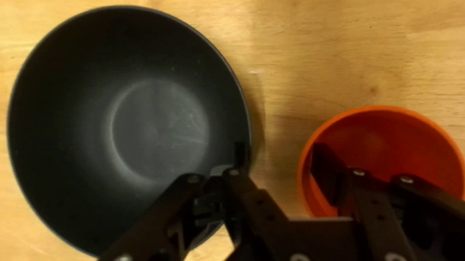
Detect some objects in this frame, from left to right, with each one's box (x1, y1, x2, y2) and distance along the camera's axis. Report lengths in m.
- black bowl: [8, 6, 251, 256], 0.233 m
- orange bowl: [298, 106, 465, 217], 0.203 m

